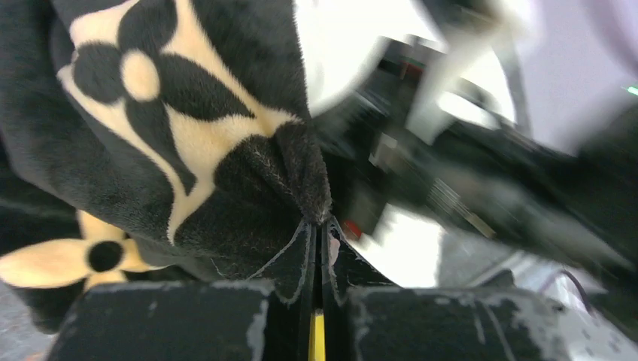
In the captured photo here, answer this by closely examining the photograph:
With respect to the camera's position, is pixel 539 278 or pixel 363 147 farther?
pixel 539 278

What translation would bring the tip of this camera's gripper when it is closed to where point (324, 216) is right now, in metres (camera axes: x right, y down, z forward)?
(0.002, -0.005, -0.020)

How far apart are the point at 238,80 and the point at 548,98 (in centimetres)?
71.1

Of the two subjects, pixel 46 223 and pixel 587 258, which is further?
pixel 46 223

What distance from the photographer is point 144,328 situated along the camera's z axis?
31mm

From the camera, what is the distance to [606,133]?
4.19 inches

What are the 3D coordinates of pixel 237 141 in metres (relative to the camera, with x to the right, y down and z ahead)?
(-0.039, -0.018, 0.147)

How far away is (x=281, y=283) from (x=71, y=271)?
0.279m

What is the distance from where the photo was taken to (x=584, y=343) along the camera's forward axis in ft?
1.234

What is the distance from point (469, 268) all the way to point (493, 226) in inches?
18.22

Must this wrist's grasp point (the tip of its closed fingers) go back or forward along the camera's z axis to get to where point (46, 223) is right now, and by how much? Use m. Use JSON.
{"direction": "forward", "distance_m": 0.110}

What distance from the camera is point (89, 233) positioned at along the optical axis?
27.3cm

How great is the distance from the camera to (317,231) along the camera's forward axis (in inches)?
4.68

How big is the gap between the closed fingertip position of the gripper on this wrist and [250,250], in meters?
0.036

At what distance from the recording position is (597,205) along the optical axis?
11.7 cm

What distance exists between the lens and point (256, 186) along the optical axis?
15.2 cm

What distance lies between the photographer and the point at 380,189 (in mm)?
159

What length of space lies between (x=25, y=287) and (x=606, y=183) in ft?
1.203

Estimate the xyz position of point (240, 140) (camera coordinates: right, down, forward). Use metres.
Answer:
(-0.038, -0.019, 0.146)

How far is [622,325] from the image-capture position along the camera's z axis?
148 millimetres

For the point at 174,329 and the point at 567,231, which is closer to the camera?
the point at 174,329

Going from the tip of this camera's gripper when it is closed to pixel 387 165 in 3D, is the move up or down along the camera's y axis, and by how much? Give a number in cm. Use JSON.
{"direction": "up", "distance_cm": 2.6}

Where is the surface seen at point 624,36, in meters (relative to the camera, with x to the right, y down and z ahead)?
(0.495, -0.240, 0.534)

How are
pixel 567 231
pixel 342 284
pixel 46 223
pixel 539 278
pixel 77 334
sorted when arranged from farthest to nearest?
pixel 539 278 > pixel 46 223 > pixel 567 231 > pixel 342 284 > pixel 77 334

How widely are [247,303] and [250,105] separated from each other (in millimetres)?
123

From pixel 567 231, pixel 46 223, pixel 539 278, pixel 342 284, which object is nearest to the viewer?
pixel 342 284

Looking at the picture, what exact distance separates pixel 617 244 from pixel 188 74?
0.614 feet
